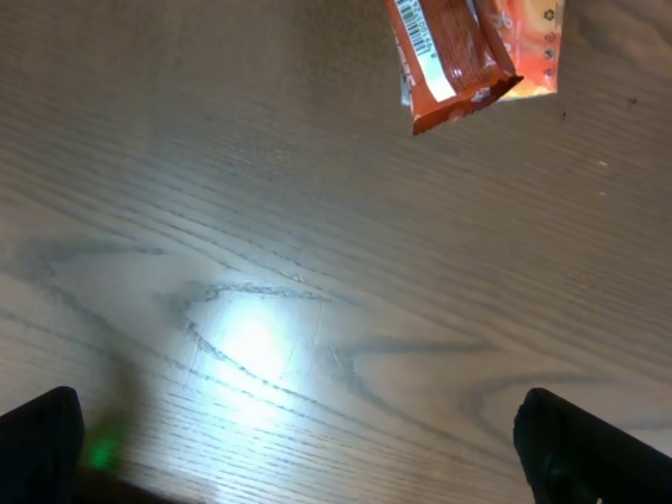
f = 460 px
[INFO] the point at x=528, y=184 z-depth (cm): 27.5
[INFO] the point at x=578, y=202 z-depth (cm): 28.2
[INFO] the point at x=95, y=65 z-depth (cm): 23.0
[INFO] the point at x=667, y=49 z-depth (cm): 25.9
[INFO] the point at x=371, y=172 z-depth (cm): 26.3
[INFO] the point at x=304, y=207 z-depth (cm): 26.6
